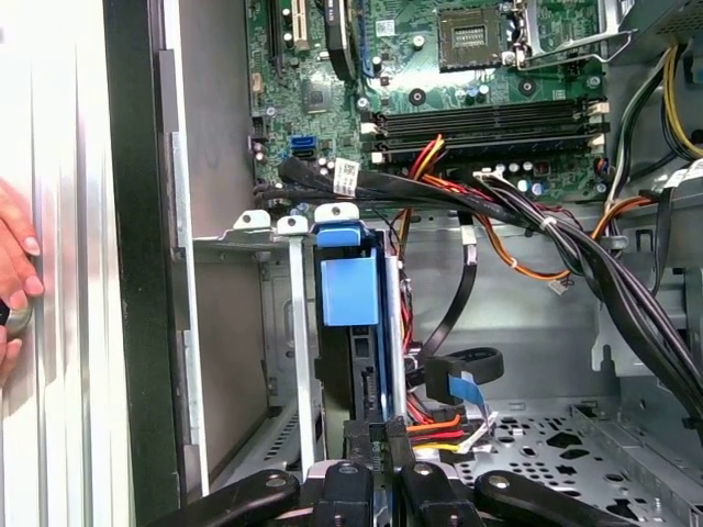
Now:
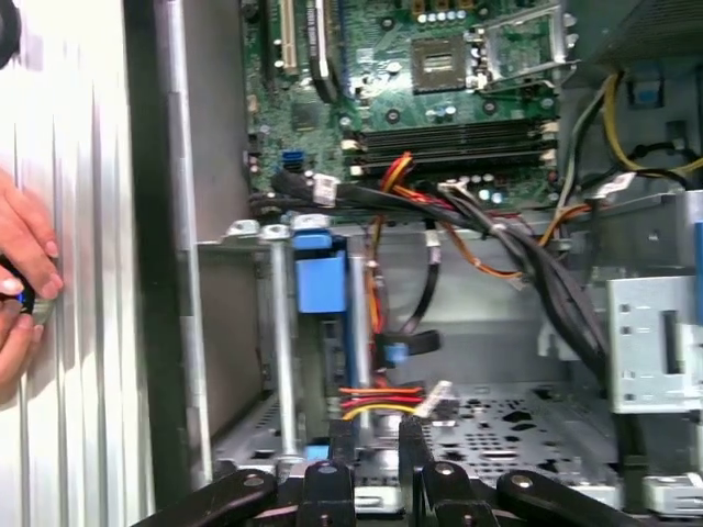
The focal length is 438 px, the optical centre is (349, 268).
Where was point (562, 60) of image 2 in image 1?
[616, 31]
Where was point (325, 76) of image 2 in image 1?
[344, 46]
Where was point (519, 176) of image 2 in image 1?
[560, 165]
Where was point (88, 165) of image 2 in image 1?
[71, 152]
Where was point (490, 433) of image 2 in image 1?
[538, 462]
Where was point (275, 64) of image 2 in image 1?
[283, 37]
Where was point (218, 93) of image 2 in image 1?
[218, 67]
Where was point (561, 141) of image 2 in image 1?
[611, 124]
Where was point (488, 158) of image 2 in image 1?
[527, 144]
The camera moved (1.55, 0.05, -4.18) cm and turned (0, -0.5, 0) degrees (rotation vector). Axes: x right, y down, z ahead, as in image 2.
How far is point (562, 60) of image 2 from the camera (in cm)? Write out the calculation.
Match in image 1: (616, 31)
Lens distortion: small
With the camera's turn undone = (616, 31) rotated by (0, 0.5, 0) degrees = (621, 30)
Shift in x = 621 − 562 = 59 px
Pixels from centre = 621 − 349 = 272 px
Depth = (focal length × move right − pixels from centre × move ahead) / shift = (438 × 1.55 − 272 × (-4.18)) / 59 = (678.9 − (-1136.96)) / 59 = 1815.86 / 59 = 30.8 cm
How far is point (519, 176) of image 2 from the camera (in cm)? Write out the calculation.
Match in image 1: (560, 165)
Lens distortion: small
With the camera's turn undone = (560, 165) rotated by (0, 0.5, 0) degrees = (565, 165)
Shift in x = 565 − 519 = 46 px
Pixels from centre = 565 − 349 = 216 px
Depth = (focal length × move right − pixels from centre × move ahead) / shift = (438 × 1.55 − 216 × (-4.18)) / 46 = (678.9 − (-902.88)) / 46 = 1581.78 / 46 = 34.4 cm
